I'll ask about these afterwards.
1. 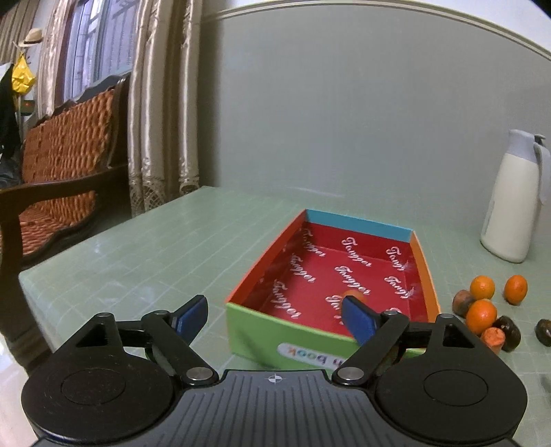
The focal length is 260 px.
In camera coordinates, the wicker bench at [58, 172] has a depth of 81.7 cm.
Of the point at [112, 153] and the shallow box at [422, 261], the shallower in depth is the shallow box at [422, 261].
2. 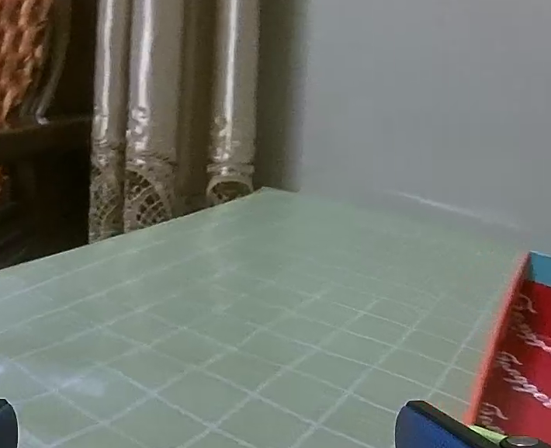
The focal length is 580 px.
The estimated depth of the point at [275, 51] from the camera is 75.9 cm.
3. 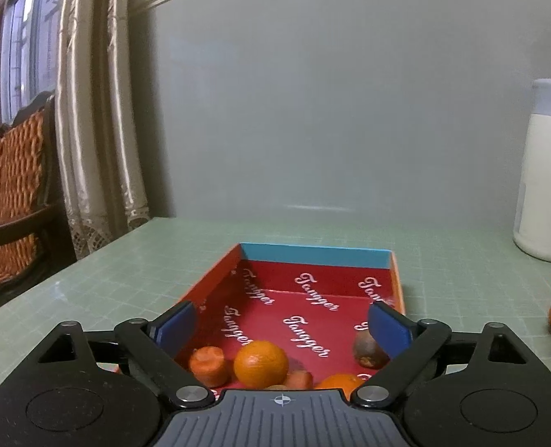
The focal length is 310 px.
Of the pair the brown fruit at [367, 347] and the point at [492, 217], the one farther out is the point at [492, 217].
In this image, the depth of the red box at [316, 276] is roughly 32.3 cm.
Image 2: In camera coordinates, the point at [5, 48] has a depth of 81.3 cm.
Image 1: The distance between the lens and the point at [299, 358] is 17.5 cm.
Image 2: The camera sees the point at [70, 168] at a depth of 76.3 cm.
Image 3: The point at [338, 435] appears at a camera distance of 4.7 cm.
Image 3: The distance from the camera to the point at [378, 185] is 51.8 cm.
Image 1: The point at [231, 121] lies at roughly 65.7 cm from the camera.
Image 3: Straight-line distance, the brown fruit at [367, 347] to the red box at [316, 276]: 11.9 cm.
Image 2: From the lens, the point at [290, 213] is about 62.0 cm away.
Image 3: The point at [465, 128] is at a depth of 42.6 cm.
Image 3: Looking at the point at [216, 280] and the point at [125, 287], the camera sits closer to the point at [216, 280].
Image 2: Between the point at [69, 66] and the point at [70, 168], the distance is 15.3 cm.
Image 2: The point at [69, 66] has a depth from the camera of 77.5 cm.
